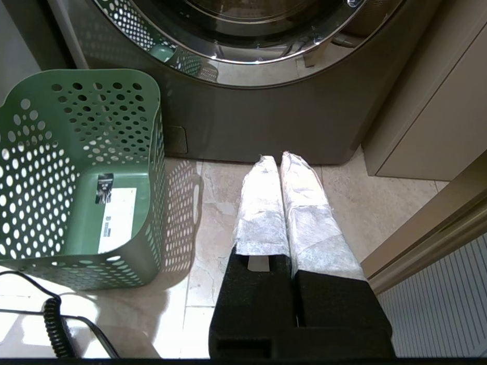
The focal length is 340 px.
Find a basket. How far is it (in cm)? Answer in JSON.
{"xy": [61, 213], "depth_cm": 75.1}
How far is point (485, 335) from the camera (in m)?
0.33
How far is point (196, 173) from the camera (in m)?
0.91
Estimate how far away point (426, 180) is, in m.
0.95
